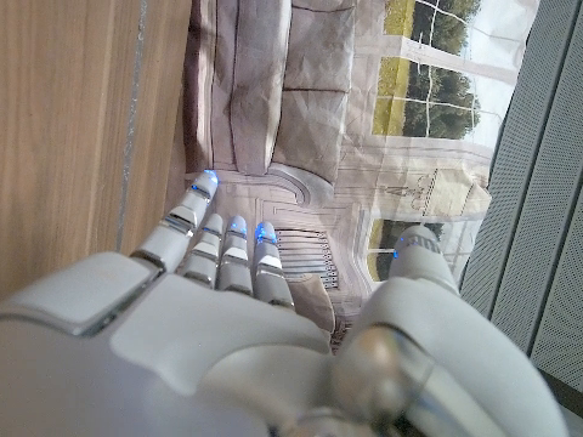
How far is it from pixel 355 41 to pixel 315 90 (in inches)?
4.96

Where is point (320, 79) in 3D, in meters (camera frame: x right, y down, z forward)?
(0.060, -0.285, 0.619)

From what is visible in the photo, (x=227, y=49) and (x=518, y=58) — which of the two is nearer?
(x=227, y=49)

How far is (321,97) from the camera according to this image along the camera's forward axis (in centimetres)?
62.6

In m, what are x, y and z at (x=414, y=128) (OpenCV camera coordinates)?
(0.276, -0.189, 0.652)

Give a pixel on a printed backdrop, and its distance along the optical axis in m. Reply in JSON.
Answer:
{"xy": [357, 134], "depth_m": 0.648}

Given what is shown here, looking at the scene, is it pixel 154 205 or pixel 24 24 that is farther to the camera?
pixel 154 205

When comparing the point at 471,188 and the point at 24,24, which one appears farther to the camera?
the point at 471,188

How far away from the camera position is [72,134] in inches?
8.14

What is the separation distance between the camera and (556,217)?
50.49 inches

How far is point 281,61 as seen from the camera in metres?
0.635

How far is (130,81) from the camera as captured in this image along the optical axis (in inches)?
11.99

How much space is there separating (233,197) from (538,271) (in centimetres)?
141.9

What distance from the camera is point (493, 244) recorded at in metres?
1.429

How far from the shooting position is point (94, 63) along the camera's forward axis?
8.84 inches

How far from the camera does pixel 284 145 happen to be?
0.662 meters

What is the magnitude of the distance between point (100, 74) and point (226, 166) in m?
0.349

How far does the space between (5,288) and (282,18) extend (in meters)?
0.681
